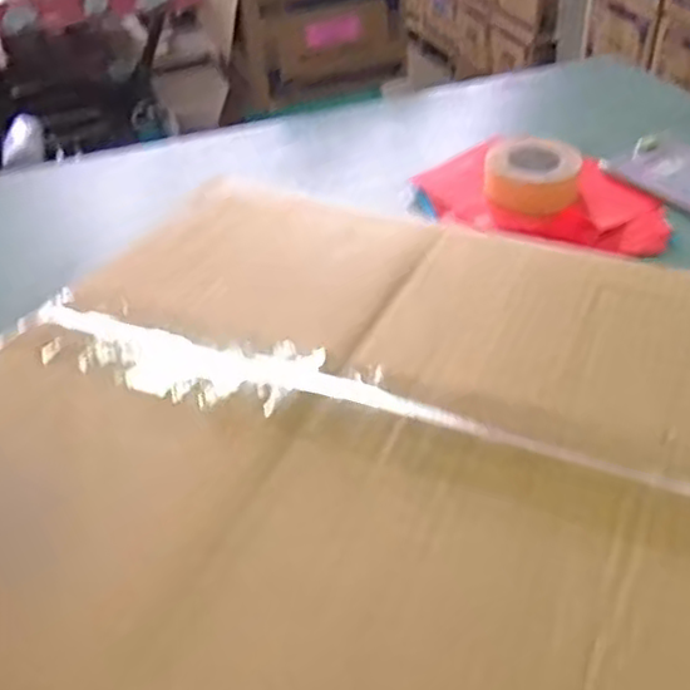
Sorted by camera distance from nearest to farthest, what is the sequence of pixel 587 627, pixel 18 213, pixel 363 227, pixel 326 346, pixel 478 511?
pixel 587 627 < pixel 478 511 < pixel 326 346 < pixel 363 227 < pixel 18 213

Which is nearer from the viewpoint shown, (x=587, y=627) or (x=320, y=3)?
(x=587, y=627)

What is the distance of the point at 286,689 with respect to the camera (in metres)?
0.289

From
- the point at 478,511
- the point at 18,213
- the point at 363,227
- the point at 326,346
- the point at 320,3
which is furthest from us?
the point at 320,3

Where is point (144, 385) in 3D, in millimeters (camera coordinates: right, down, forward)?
(-94, 17, 407)

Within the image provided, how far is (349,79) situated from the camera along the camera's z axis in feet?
6.854

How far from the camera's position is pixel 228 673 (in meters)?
0.296

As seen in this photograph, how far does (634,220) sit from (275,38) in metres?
1.219

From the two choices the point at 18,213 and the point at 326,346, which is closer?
the point at 326,346

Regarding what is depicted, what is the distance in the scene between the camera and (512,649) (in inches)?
11.41

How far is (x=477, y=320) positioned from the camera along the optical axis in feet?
1.377

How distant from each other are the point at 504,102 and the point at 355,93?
2.786 feet

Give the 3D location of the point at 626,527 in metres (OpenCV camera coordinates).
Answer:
(0.112, 0.071, 0.313)

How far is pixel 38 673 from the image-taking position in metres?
0.304

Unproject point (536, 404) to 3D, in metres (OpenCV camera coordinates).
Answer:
(0.091, 0.027, 0.375)

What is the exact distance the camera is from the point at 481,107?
4.510ft

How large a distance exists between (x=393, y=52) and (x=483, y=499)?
6.346 feet

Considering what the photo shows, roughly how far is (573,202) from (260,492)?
828 millimetres

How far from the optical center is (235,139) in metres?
1.396

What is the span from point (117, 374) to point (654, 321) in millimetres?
276

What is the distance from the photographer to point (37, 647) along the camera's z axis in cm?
31.2

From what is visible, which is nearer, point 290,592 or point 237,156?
point 290,592

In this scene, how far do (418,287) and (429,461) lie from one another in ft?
0.418
